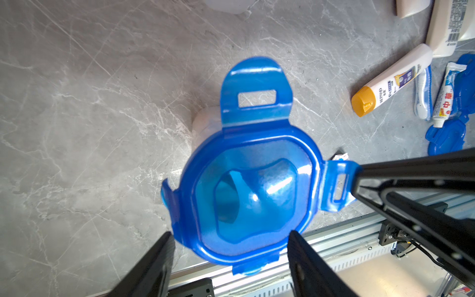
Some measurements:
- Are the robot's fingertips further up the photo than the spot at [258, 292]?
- yes
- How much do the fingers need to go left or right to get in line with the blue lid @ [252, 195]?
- 1.1 cm right
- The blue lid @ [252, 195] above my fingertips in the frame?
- yes
